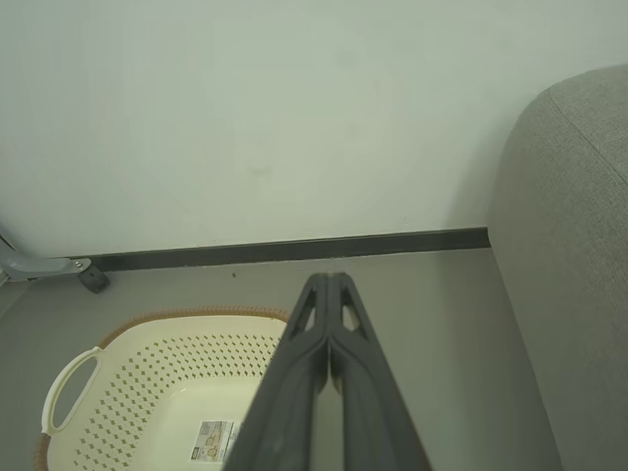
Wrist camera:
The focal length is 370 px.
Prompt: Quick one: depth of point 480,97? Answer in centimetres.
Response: 52.5 centimetres

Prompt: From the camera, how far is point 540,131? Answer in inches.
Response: 15.4 inches

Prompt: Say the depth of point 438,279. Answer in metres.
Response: 0.645 metres

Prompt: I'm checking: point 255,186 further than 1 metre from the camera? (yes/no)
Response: No

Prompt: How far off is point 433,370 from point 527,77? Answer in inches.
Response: 16.6 inches

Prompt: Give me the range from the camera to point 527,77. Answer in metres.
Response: 0.495 metres

